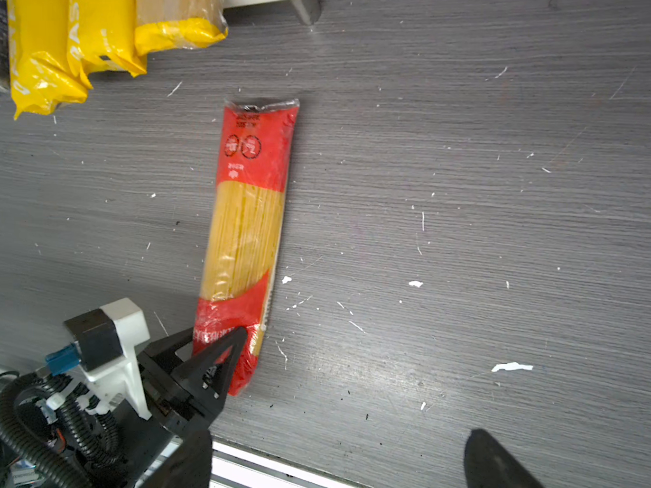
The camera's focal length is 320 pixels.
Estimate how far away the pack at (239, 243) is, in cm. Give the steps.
Physical size: about 6.7 cm
Opposite edges: (209, 239), (279, 249)
Size in pixels = sqrt((279 - 209)^2 + (249 - 239)^2) = 71 px
Depth = focal length * physical size / size in pixels = 320 * 6.7 / 71 = 30.2 cm
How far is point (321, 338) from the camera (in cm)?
34.5
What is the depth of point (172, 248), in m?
0.388
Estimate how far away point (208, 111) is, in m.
0.362
